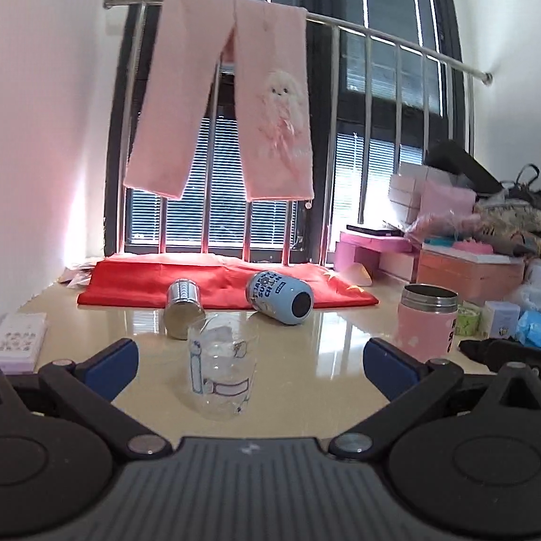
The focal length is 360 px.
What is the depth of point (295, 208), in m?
1.21
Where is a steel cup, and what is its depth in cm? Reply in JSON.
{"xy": [183, 306], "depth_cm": 52.0}
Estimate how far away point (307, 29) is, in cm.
107.9
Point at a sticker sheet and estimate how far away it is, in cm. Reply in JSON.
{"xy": [14, 341], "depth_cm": 42.7}
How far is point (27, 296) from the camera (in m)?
0.62
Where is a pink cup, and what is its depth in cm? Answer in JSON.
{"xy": [427, 327], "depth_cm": 39.0}
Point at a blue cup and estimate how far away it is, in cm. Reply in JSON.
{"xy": [278, 298], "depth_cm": 60.4}
